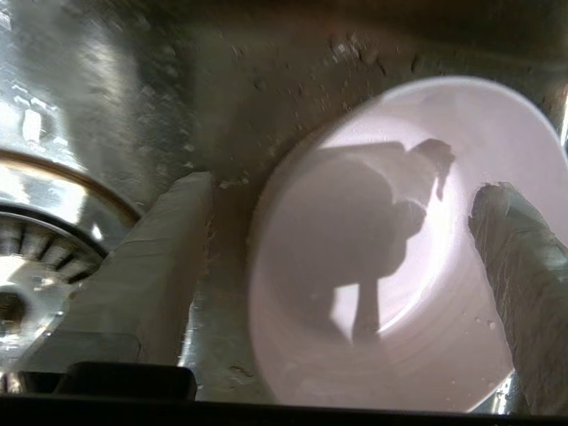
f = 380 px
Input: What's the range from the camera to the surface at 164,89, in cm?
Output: Around 14.2 cm
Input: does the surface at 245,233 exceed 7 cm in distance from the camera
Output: Yes
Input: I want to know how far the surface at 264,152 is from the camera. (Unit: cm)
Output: Around 15.8 cm
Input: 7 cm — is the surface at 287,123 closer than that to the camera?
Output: No
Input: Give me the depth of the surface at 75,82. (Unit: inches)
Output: Around 5.2 in
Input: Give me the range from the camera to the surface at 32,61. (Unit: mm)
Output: Around 123 mm
